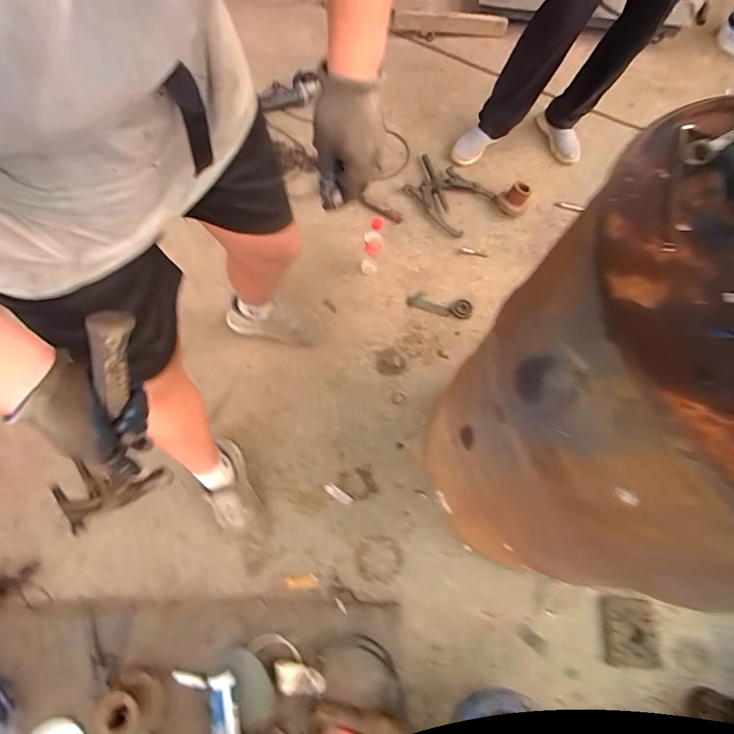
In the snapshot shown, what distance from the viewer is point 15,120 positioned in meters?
0.22

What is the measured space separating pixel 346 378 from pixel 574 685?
98.5 centimetres

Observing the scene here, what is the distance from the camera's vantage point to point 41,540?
1.09 m

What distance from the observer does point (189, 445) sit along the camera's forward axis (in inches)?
35.08

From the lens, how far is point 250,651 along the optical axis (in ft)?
3.27

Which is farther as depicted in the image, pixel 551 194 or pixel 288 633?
pixel 551 194

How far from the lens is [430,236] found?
1499 mm

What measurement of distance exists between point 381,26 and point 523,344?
1.324 ft

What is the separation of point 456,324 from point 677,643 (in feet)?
3.41

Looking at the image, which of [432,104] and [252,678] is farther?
[432,104]

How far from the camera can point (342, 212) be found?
4.852 ft

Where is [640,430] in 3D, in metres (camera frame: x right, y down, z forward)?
(0.236, 0.055, 0.352)

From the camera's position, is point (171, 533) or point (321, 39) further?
point (321, 39)

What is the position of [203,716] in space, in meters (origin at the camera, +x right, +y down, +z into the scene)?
(-0.387, 0.830, 0.970)

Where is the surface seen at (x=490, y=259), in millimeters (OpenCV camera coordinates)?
(454, -397, 1503)

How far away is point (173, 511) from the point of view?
1.11m

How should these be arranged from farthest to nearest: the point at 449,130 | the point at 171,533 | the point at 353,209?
1. the point at 449,130
2. the point at 353,209
3. the point at 171,533

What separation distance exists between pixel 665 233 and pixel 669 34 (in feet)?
7.83

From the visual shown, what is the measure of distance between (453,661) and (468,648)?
5.0 cm

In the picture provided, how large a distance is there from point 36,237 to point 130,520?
91.3 centimetres

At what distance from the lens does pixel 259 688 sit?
963 mm

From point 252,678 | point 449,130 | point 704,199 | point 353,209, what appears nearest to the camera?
point 704,199

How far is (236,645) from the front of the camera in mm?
1001
